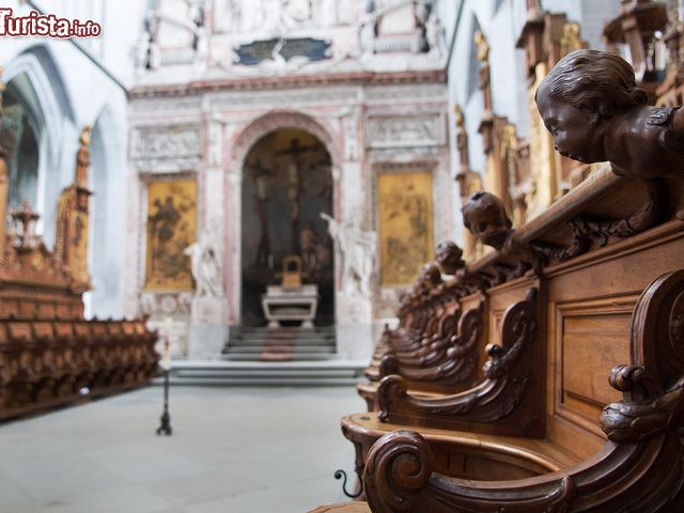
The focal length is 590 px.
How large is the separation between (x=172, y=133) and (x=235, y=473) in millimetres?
11252

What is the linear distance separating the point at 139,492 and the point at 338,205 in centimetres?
1014

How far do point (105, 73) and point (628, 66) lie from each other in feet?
43.2

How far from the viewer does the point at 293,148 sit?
14855mm

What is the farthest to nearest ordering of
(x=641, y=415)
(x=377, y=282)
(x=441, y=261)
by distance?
1. (x=377, y=282)
2. (x=441, y=261)
3. (x=641, y=415)

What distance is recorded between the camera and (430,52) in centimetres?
1296

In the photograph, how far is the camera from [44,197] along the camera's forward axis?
11402 millimetres

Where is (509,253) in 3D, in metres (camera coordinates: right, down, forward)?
(0.48, -0.01, 1.72)

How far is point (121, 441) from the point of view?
4.02 meters

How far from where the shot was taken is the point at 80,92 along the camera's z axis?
11.7 meters

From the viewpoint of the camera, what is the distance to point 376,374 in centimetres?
303

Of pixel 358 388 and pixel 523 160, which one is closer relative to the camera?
pixel 358 388

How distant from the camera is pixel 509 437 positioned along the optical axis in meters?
1.59

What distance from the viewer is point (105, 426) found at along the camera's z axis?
466 centimetres

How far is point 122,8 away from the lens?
42.8 ft

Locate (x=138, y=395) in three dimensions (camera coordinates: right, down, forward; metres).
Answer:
(-2.41, 1.65, 6.98)

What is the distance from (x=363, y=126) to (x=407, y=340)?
9220mm

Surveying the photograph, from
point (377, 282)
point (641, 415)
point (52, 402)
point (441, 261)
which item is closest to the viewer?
point (641, 415)

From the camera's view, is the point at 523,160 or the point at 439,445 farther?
the point at 523,160

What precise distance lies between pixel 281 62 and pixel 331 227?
3931mm

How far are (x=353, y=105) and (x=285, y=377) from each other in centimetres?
667

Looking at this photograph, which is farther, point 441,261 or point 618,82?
point 441,261

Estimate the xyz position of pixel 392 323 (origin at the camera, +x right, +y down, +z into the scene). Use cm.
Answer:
(102, 135, 1205)
